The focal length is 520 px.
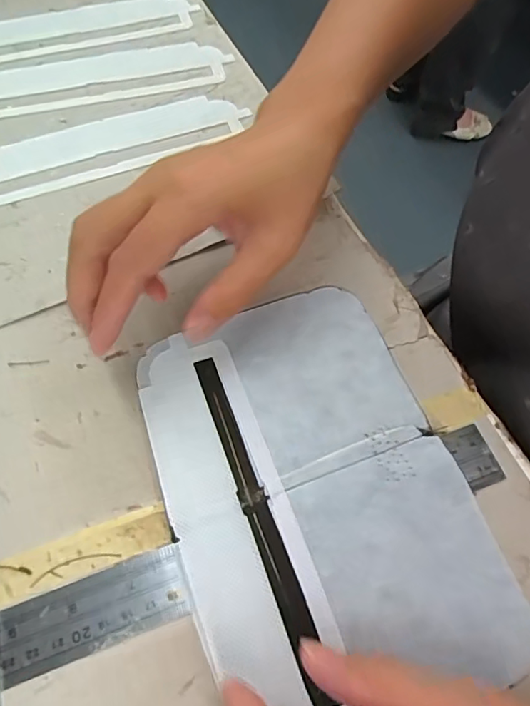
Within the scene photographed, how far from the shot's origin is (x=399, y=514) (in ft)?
0.816

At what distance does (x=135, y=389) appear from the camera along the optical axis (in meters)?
0.272

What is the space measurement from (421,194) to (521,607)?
1.321 m

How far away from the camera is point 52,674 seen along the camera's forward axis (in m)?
0.222

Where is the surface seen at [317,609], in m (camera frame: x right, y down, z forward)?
(0.022, 0.109, 0.231)

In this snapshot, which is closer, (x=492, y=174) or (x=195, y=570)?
(x=195, y=570)

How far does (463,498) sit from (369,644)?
7.7cm

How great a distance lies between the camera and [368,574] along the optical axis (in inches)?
9.40

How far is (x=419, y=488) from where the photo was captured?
0.252 metres

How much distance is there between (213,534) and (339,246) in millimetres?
174

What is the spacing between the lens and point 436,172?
136.8 centimetres

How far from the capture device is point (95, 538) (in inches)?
9.57

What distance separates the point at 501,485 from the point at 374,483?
6.0 cm

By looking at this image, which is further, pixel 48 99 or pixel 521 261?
pixel 48 99

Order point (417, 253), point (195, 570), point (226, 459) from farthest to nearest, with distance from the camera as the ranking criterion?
point (417, 253) → point (226, 459) → point (195, 570)

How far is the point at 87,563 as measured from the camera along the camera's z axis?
9.41 inches

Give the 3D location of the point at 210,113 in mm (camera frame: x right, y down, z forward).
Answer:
(-38, -167, 354)

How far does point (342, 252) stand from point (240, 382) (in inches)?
3.95

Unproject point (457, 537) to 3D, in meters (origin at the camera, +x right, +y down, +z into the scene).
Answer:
(0.088, 0.083, 0.246)

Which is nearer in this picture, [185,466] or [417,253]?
[185,466]

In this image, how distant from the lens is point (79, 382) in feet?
0.896

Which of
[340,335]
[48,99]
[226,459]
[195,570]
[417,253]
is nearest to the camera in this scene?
[195,570]
